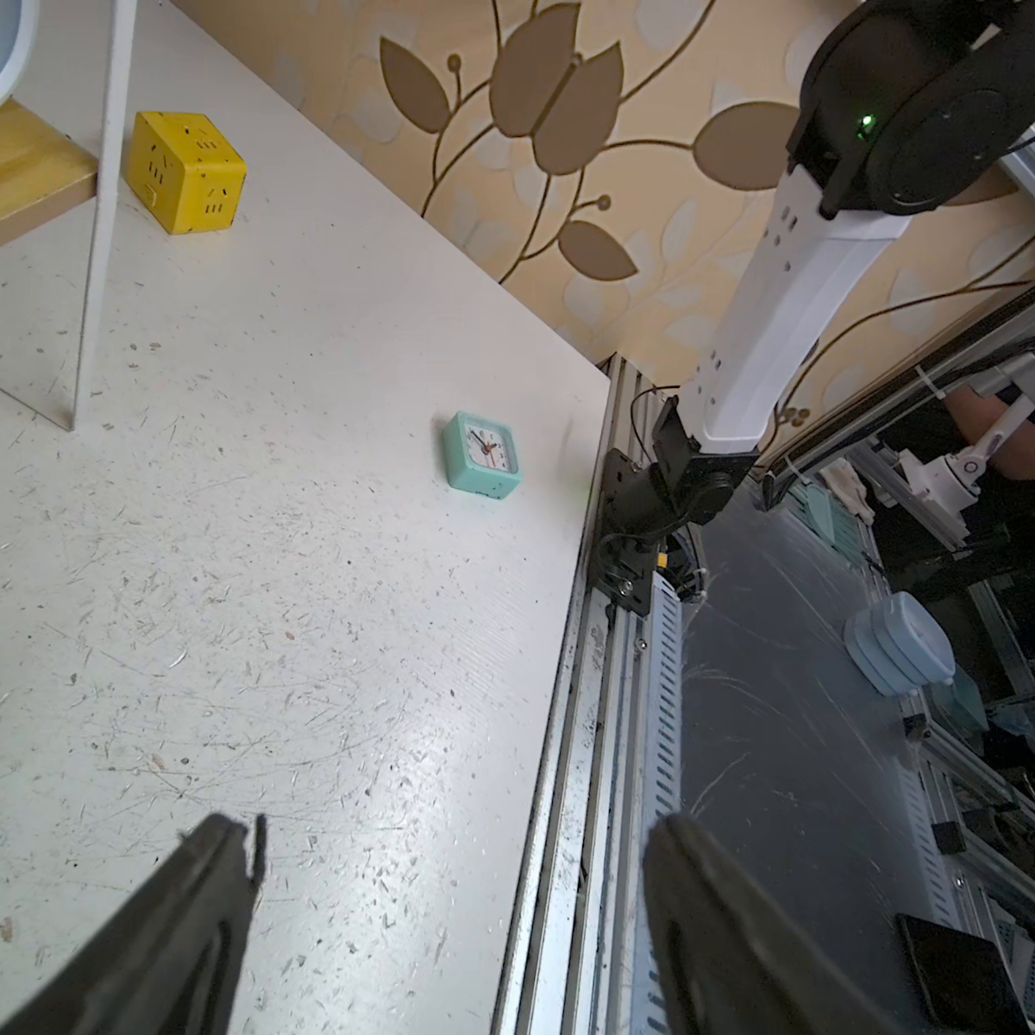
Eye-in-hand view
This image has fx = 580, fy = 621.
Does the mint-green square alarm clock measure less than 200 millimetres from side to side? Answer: yes
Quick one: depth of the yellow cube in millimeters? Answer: 425 millimetres
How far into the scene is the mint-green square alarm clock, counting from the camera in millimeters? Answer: 491 millimetres
